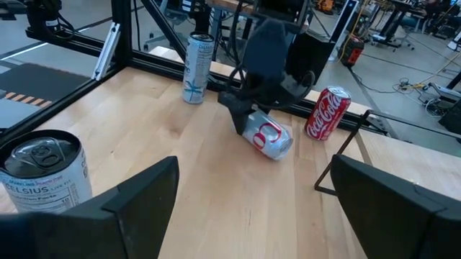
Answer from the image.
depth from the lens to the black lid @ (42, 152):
7.3 in
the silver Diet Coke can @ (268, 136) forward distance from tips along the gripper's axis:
12.0 in
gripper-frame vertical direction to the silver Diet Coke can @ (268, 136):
down
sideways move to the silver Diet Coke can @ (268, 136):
right by 2.4 in
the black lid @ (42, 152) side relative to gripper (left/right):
left
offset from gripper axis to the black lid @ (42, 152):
left by 6.4 in / down by 1.1 in
